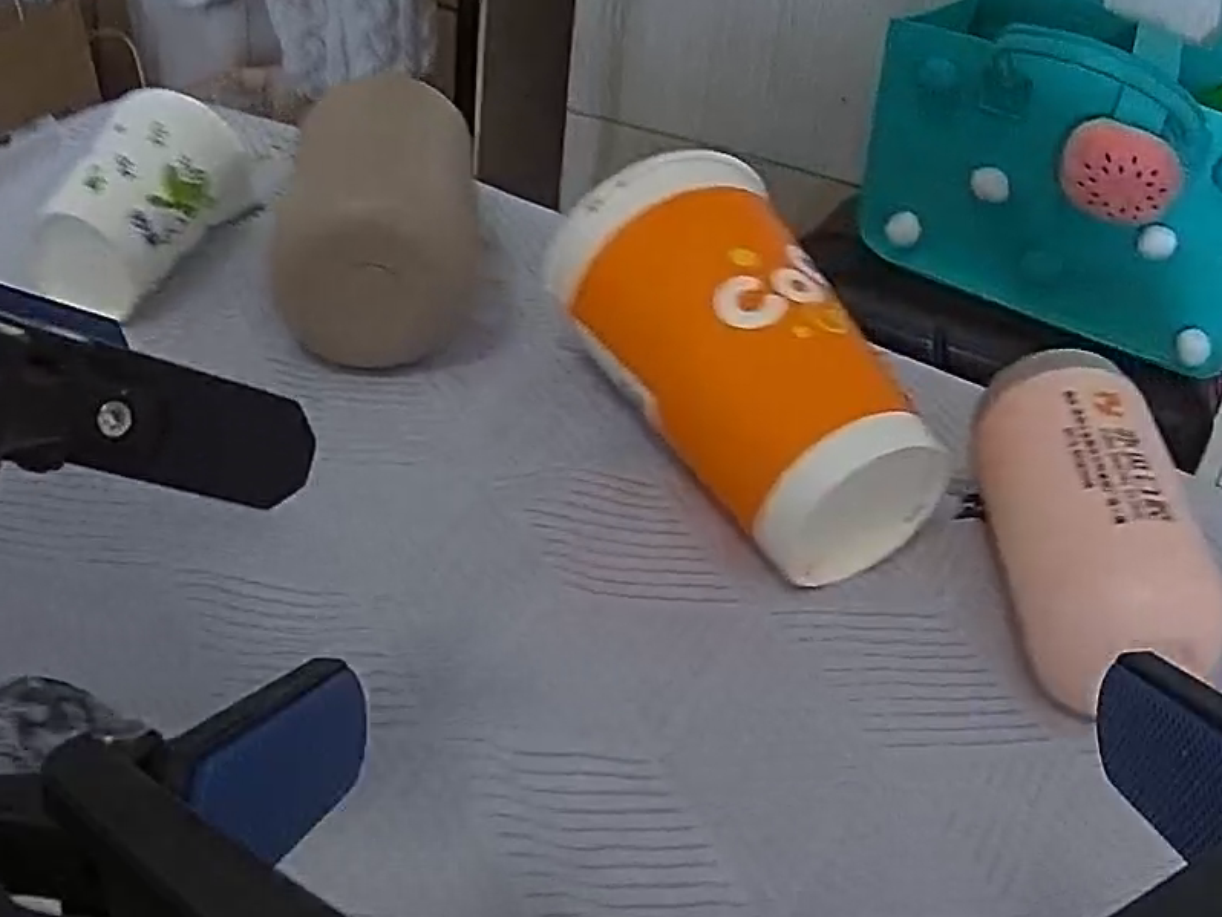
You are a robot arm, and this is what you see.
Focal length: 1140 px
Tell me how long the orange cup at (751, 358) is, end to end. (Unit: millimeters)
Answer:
approximately 153 mm
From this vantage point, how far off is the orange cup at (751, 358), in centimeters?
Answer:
approximately 33.3 cm
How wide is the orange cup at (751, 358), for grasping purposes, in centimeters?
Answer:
approximately 7.1 cm
